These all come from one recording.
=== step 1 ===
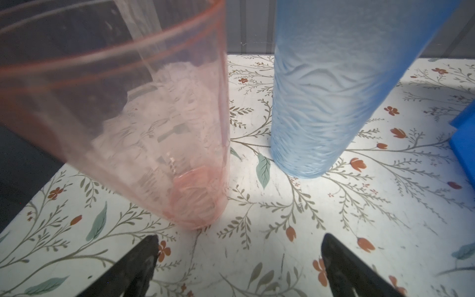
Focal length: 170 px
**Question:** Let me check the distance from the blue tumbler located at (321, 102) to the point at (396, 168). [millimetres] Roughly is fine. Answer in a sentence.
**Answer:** I get 140mm.

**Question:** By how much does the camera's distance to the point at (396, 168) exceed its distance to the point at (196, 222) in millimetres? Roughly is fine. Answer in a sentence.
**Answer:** The point at (396, 168) is farther by 29mm.

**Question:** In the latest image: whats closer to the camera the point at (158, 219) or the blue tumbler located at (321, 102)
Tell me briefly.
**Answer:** The blue tumbler located at (321, 102).

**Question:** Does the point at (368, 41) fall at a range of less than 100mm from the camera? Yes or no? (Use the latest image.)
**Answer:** yes

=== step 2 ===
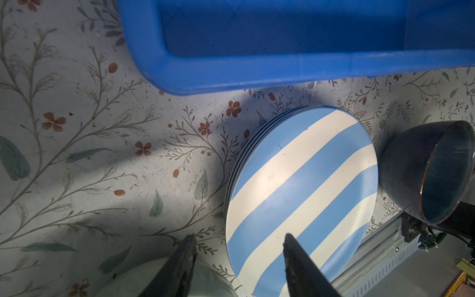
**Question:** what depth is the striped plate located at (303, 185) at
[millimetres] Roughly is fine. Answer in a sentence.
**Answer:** The striped plate located at (303, 185) sits about 181mm away.

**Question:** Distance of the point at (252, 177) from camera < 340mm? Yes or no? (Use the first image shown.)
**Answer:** yes

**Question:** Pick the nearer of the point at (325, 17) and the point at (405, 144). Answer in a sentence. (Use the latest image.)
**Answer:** The point at (325, 17) is nearer.

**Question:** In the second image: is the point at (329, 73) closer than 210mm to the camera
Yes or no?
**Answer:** yes

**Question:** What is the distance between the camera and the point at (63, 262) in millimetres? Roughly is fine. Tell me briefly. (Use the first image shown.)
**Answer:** Close to 136mm.

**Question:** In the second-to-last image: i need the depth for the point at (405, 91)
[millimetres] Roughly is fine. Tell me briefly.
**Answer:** 241mm, roughly.

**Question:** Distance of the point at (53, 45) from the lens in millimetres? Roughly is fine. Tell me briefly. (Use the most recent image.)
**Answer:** 119mm.

